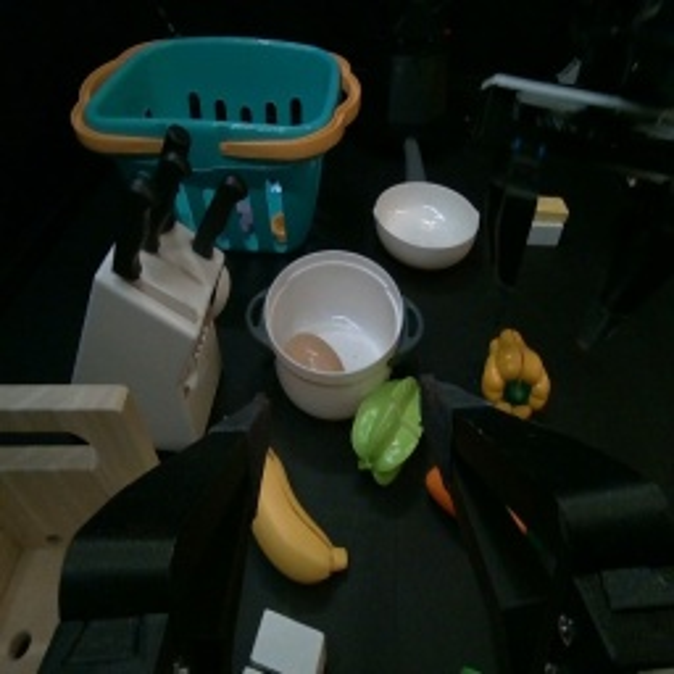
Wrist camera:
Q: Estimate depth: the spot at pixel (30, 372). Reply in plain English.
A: Depth: 36.0 cm.
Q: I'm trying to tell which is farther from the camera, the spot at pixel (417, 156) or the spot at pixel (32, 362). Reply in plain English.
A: The spot at pixel (417, 156) is farther.
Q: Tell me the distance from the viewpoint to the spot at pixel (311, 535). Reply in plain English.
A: 25.7 cm or so.
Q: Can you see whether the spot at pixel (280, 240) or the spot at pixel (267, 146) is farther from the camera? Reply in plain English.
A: The spot at pixel (280, 240).
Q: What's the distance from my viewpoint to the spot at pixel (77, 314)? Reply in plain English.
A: Roughly 39.9 cm from the viewpoint.
